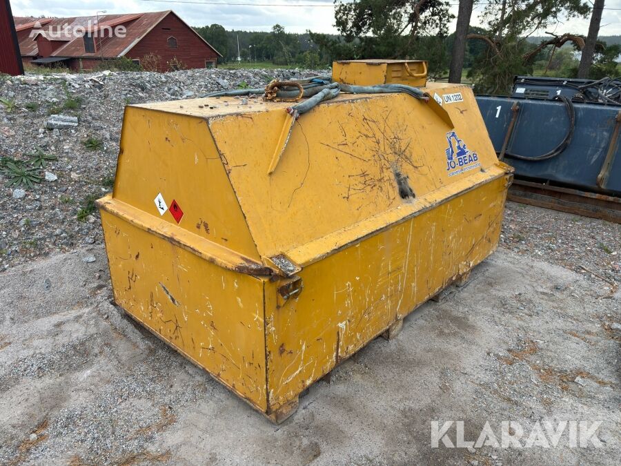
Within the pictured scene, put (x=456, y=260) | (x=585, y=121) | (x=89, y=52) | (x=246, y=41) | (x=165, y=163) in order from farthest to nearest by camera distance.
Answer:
(x=246, y=41) → (x=89, y=52) → (x=585, y=121) → (x=456, y=260) → (x=165, y=163)

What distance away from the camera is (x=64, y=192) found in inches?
203

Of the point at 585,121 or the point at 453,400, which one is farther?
the point at 585,121

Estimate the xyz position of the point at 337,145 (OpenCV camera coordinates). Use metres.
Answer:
(0.16, -0.54, 2.77)

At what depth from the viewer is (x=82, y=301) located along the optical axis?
3822 mm

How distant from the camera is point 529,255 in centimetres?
489

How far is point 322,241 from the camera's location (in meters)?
2.49

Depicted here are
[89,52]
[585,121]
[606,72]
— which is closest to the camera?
[585,121]

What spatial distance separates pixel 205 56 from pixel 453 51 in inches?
665

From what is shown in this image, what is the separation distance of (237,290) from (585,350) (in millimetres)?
2708

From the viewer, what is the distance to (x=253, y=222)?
89.0 inches

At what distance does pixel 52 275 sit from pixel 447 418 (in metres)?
3.54

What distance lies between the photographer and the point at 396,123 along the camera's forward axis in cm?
323

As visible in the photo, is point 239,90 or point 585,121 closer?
point 239,90

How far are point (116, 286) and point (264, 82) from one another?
7.35m

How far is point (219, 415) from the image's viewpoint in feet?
8.82

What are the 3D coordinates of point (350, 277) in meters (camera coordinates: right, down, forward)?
(0.23, 0.26, 2.66)

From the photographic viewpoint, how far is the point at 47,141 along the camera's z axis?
5.70 meters

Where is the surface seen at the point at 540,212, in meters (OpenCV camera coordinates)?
(3.09, -0.28, 6.07)

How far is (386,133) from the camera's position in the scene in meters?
3.12

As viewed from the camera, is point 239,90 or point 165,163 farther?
point 239,90

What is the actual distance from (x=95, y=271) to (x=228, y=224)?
2.48 metres

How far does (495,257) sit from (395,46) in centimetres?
942
